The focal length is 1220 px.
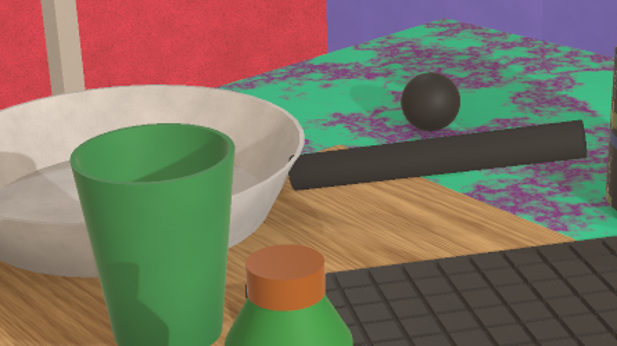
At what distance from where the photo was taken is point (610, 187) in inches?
29.76

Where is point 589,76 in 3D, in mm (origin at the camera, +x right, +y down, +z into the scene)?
(226, -78, 1003)

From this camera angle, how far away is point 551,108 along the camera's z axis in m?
0.937

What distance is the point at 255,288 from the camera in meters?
0.458

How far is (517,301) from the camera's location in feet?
2.059

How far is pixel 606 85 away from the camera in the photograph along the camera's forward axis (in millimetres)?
982

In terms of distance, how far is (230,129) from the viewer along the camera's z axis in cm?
85.2

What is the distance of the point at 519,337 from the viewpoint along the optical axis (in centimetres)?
59.5

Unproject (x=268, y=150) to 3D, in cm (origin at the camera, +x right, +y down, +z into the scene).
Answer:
(-2.7, -1.5, 81.7)

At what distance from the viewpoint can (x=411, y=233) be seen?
74.3 centimetres

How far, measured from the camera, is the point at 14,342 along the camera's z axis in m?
0.634
